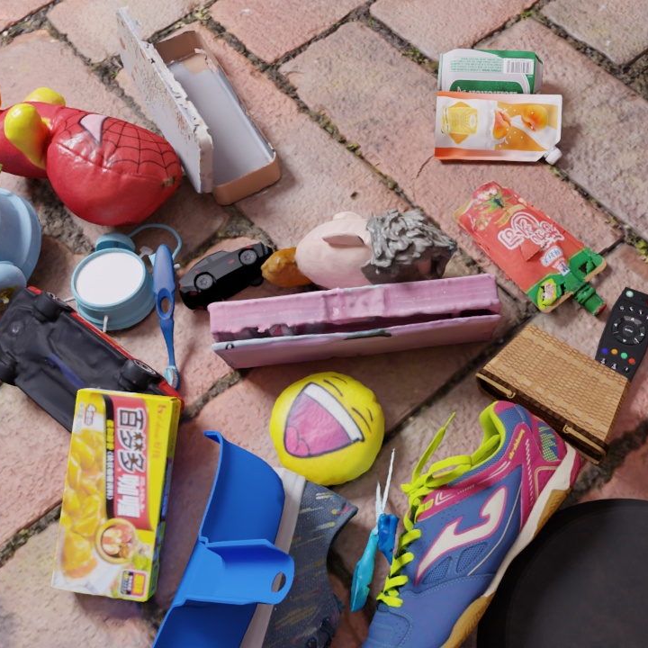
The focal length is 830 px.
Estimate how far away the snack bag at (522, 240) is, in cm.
73.7
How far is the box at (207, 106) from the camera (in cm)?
82.4
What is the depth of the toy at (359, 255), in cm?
70.5
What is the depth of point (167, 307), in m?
0.71
